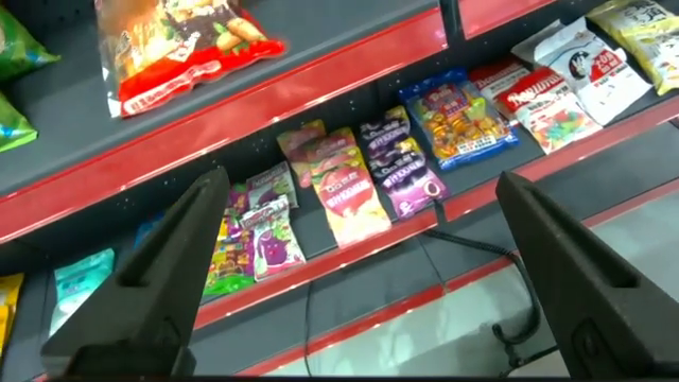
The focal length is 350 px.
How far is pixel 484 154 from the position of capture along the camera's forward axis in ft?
2.231

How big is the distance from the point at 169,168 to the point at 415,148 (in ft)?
1.657

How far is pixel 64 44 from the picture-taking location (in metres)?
0.464

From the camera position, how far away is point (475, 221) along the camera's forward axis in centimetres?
104.2

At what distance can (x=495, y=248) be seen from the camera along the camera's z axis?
98.9 centimetres

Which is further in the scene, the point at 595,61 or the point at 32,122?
the point at 595,61

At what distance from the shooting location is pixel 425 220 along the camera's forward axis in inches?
26.68

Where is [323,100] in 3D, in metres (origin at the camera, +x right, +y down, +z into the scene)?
(-0.015, -0.097, 0.343)

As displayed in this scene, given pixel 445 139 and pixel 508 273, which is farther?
pixel 508 273

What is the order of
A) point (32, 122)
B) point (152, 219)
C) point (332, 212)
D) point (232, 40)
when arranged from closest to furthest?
point (232, 40)
point (32, 122)
point (332, 212)
point (152, 219)

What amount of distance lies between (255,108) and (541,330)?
0.979 meters

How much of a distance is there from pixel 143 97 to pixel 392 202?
1.529 feet

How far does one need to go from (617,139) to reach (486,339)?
1.975ft

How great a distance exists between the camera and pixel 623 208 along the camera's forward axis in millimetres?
986

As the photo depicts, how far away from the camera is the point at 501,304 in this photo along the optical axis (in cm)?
100.2

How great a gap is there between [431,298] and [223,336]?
621 millimetres

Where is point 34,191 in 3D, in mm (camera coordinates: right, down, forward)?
(-294, -8, 334)

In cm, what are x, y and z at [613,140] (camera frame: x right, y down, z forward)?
(54.6, -11.7, 68.4)

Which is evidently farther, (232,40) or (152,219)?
(152,219)

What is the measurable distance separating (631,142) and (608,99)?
523mm

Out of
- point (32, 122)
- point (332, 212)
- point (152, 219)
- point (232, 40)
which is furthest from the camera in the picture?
point (152, 219)

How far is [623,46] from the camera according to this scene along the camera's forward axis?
754 mm

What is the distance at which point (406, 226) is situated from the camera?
0.673m
